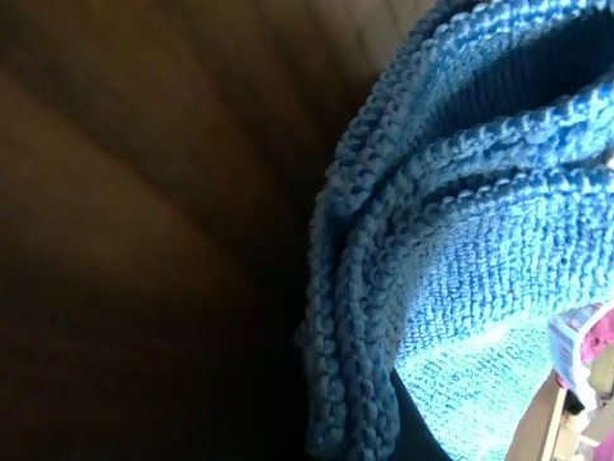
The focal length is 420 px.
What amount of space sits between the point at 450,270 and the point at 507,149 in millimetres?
25

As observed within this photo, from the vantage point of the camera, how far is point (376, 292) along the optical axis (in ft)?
0.209

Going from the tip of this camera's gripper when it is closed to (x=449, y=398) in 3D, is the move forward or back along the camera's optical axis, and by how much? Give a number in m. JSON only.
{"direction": "forward", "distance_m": 0.024}

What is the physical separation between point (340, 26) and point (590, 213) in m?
0.056

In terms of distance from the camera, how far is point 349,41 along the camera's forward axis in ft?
0.267

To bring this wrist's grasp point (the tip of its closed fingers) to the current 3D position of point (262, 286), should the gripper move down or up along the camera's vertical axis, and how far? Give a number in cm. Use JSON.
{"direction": "up", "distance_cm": 2.4}

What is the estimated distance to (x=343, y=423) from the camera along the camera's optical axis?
0.187 feet

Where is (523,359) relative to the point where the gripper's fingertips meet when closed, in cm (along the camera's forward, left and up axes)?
(3.8, -6.4, -1.0)

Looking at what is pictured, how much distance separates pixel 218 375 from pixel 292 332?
19 millimetres

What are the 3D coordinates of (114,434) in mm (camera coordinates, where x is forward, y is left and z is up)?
(60, 27, -28)

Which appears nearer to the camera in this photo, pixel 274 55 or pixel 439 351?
pixel 274 55

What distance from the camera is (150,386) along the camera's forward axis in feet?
0.206

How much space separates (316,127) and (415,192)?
2.5 cm

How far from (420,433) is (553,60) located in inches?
2.42

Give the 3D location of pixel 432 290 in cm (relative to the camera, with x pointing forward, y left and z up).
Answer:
(7.7, -2.4, -1.1)

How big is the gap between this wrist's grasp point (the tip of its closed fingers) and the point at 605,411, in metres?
1.425

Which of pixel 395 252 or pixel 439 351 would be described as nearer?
pixel 395 252

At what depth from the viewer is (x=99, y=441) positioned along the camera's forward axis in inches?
2.30

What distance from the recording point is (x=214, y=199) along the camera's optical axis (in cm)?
6.5

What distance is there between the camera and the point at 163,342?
6.3cm

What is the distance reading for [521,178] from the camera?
0.206 ft

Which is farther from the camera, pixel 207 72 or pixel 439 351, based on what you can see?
pixel 439 351

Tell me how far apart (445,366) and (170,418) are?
0.248 feet

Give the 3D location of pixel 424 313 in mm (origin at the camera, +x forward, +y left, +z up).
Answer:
(80, -23, -16)

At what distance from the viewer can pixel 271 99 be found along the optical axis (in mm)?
69
